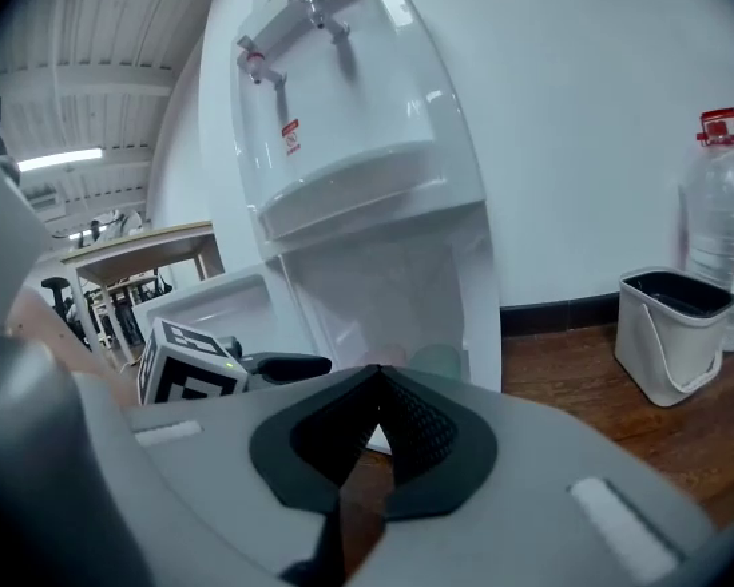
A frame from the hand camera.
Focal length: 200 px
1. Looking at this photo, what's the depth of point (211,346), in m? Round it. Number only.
0.15
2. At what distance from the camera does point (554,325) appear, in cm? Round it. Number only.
45
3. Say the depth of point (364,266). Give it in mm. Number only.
419
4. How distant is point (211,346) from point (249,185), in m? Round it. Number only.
0.23
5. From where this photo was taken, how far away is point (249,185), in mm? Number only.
252
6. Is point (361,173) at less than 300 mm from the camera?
Yes.
